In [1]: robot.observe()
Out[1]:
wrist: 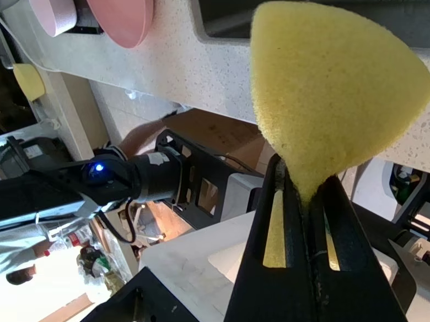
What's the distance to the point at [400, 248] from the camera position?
423 mm.
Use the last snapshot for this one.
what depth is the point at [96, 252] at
1790 mm.
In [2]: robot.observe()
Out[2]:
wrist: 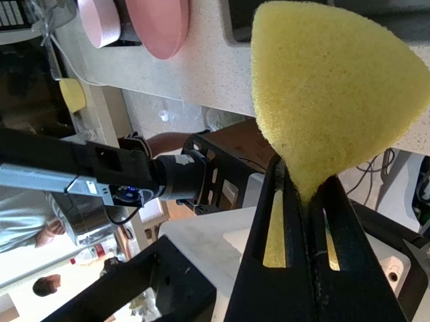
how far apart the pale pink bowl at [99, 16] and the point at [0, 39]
616 mm.
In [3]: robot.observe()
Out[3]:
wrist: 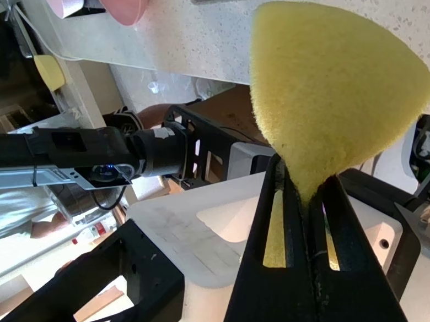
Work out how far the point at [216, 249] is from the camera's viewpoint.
299 mm.
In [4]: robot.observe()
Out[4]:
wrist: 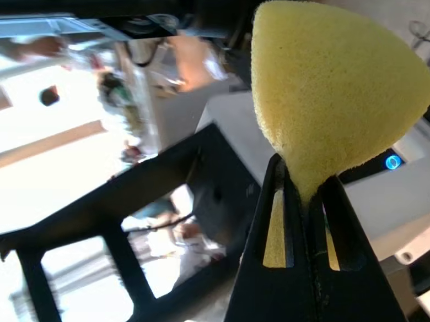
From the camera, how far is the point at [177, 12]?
476 mm.
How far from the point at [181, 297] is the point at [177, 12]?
393 mm.
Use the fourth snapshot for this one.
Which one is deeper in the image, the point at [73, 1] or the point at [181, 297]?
The point at [73, 1].
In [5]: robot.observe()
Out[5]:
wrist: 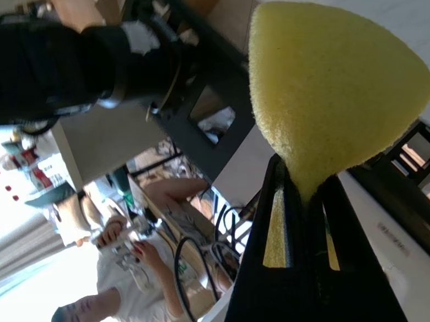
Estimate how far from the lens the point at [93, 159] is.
1629 mm.
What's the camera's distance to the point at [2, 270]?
4462 mm.
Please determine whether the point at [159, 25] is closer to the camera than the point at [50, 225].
Yes.
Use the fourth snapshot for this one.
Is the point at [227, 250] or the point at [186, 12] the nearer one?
The point at [227, 250].
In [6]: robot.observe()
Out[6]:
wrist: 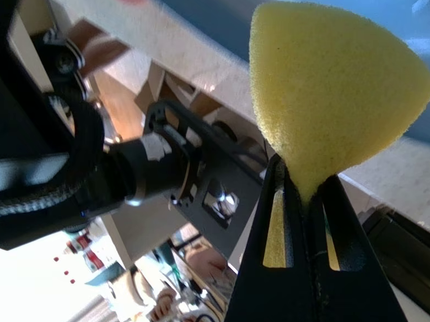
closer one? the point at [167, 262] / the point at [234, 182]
The point at [234, 182].
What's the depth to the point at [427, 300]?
342 mm.
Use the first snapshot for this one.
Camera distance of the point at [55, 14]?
713 mm.
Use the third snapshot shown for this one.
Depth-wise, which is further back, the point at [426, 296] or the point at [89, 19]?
The point at [89, 19].
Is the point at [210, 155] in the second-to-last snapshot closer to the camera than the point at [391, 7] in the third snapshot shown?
No.
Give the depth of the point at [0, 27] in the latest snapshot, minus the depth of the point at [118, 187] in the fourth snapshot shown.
-100 mm.
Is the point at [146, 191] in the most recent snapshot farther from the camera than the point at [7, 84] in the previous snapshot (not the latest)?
Yes.
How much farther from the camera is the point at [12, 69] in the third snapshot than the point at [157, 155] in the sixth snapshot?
848 mm.
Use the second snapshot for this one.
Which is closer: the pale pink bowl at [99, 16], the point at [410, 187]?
The pale pink bowl at [99, 16].
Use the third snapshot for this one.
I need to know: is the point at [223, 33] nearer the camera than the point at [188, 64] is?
Yes.
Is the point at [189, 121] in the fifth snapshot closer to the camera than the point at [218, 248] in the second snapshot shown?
No.
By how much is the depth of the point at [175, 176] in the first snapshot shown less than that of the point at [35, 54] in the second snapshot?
677 mm.
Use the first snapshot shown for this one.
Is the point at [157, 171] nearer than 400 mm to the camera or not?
No.
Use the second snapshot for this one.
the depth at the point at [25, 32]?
1220 mm.
